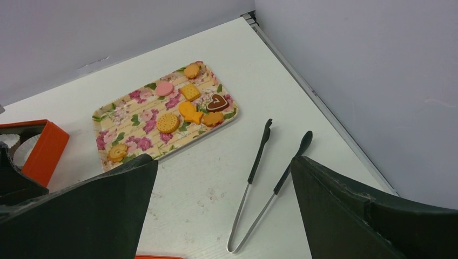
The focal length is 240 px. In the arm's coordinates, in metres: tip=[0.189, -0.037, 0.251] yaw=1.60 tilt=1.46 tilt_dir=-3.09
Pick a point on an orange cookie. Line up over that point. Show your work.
Orange cookie: pixel (214, 118)
Going straight down, the gripper lands at: (253, 231)
Offset right in the picture ≈ -0.066 m
Offset up in the picture ≈ 0.214 m
Picture right, in the arm's axes = (cos(yaw), sin(yaw)) = (cos(1.60), sin(1.60)) = (-0.029, 1.000)
Picture up, in the arm's axes = (-sin(yaw), cos(yaw)) = (-1.000, -0.029)
Move = offset right * picture right + offset up * picture up = -0.066 * (-0.029, 1.000) + 0.214 * (-1.000, -0.029) = (-0.212, -0.072) m
Goal = tip + move = (0.189, -0.037) + (-0.212, -0.072) = (-0.023, -0.109) m
Length of the move = sqrt((-0.212)^2 + (-0.072)^2) = 0.224 m
Lined up already (within 0.02 m)? 0.224 >= 0.02, so no
